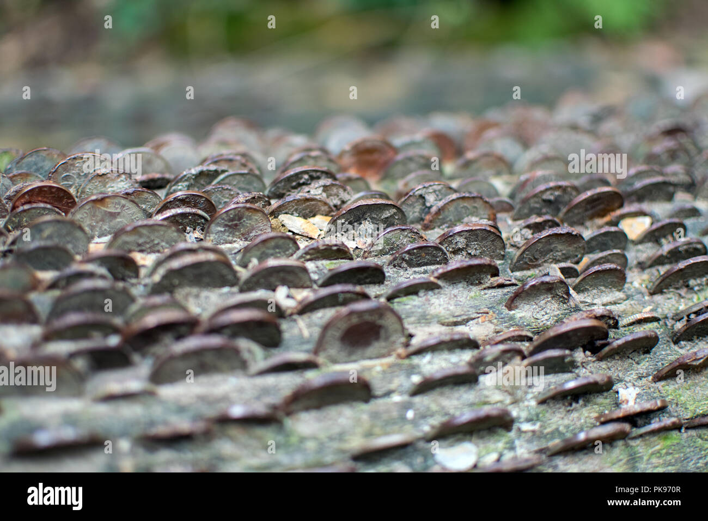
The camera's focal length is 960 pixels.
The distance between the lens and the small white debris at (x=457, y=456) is 24 cm.
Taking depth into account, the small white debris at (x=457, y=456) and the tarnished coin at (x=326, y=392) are 4 cm apart.
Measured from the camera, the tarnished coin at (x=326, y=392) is 23 cm away.
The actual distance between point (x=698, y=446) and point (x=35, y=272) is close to 18 cm.
